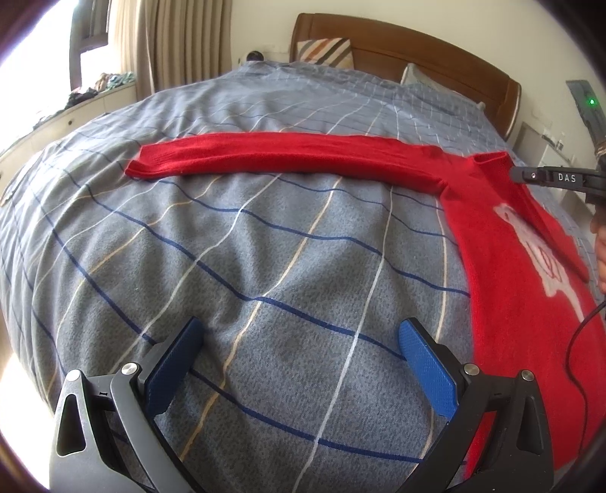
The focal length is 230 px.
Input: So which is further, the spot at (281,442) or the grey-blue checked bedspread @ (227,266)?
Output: the grey-blue checked bedspread @ (227,266)
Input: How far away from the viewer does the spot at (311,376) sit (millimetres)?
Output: 87 mm
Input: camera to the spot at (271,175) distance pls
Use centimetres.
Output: 19 cm
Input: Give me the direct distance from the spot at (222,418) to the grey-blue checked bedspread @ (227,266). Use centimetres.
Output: 8 cm
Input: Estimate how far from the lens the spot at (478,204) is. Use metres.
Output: 0.21 m
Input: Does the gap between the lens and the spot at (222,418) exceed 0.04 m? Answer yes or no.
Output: yes
